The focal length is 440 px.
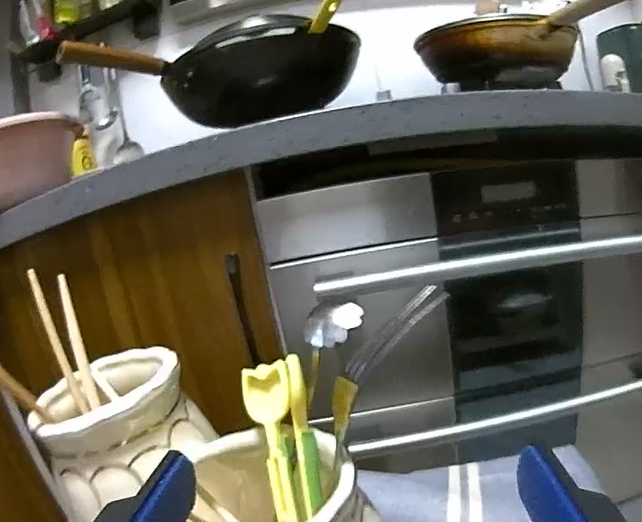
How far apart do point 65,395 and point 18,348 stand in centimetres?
47.8

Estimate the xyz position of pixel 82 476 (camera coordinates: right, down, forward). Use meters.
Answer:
(-0.105, 0.086, 0.153)

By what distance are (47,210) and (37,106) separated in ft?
2.650

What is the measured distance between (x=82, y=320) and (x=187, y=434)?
0.435 metres

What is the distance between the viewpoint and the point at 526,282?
503mm

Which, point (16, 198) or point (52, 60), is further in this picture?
point (52, 60)

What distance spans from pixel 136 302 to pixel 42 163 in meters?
0.249

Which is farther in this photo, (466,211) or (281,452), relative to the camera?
(466,211)

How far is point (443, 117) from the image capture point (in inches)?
17.61

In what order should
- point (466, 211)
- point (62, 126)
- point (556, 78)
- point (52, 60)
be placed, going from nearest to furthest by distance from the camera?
point (466, 211)
point (62, 126)
point (556, 78)
point (52, 60)

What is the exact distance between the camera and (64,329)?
0.535 metres

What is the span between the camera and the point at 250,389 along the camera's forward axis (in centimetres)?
18.6

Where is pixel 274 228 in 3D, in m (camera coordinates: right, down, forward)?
(-0.053, -0.038, 0.504)

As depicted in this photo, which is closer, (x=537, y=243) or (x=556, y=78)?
(x=537, y=243)

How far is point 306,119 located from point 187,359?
12.71 inches

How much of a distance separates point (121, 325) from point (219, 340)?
0.448ft

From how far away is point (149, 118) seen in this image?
1.029 metres

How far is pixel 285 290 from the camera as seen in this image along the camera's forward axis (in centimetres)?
51.5

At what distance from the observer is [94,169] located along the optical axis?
3.351 ft

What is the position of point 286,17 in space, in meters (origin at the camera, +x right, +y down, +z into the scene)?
(-0.062, -0.392, 0.633)

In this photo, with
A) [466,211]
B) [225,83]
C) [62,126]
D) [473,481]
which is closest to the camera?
[473,481]

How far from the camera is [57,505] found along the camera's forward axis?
0.589 meters

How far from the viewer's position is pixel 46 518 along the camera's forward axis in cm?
54.7
